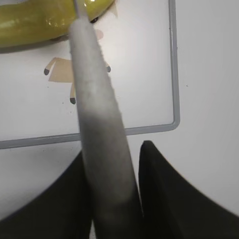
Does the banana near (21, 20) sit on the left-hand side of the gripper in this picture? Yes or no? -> yes
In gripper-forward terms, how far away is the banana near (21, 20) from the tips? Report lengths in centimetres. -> Around 12.7 cm to go.
